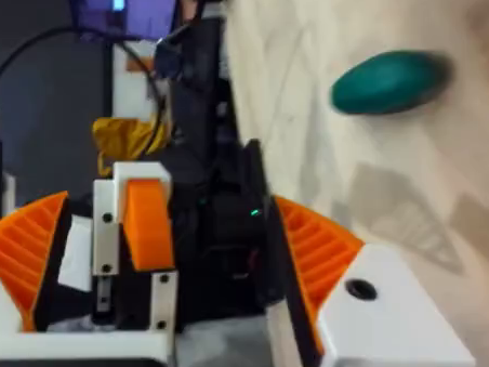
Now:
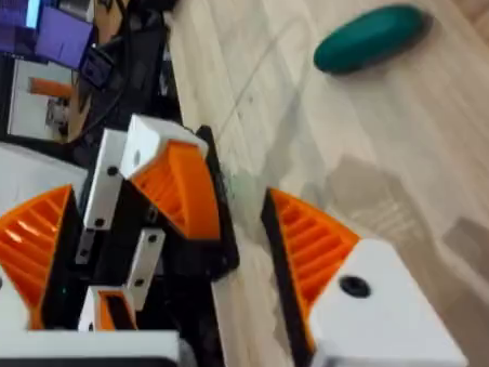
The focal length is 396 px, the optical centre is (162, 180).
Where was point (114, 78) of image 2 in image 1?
[184, 66]
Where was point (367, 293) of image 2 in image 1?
on the gripper
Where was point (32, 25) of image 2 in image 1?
[120, 6]
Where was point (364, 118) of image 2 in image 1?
[386, 174]
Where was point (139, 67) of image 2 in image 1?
[202, 60]
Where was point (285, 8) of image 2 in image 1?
[315, 17]
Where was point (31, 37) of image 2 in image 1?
[121, 18]
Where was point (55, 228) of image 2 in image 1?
on the gripper
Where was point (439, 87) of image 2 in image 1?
[460, 159]
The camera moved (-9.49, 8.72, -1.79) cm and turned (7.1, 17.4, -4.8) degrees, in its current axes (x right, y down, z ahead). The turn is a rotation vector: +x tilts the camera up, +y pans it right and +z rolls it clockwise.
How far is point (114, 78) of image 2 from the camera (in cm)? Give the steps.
In image 1: (184, 66)
Lens distortion: small
Corrected for the turn = (184, 66) rotated by (-7.1, -17.4, 4.8) degrees = (70, 113)
Parallax in x = 70 - 114 = -44 px
Pixels from centre = 70 - 162 = -92 px
Depth = (focal length * move right - pixels from centre * move ahead) / parallax = (396 * (-9.49) - (-92) * (-1.79)) / (-44) = (-3758.04 - 164.68) / (-44) = -3922.72 / (-44) = 89.2 cm
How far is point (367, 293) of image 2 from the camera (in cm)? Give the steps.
In image 1: it moves with the camera, so can't triangulate
Depth by eye: about 11.5 cm
